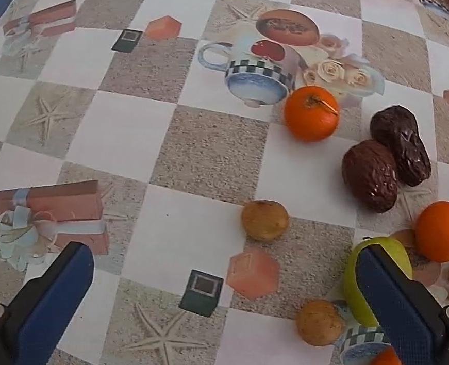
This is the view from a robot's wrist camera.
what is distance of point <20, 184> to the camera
198 mm
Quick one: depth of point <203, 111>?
216 mm
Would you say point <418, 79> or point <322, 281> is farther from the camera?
point <418, 79>
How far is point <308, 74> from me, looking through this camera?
224 mm
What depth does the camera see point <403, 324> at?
76 mm
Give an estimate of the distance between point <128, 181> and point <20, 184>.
87 mm
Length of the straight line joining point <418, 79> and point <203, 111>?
184 mm
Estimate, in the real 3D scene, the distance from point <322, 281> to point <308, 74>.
149 mm
